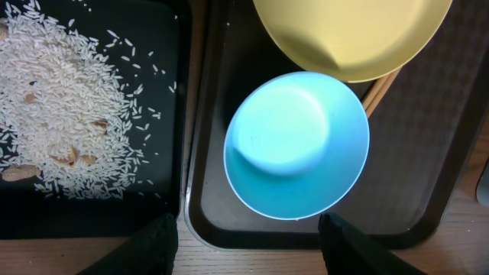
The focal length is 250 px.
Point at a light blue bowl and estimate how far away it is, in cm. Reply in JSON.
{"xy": [298, 134], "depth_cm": 23.7}
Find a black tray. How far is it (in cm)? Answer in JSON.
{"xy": [426, 117], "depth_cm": 26.6}
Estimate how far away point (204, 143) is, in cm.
22.3
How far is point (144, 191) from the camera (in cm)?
22.5
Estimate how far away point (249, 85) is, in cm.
21.9
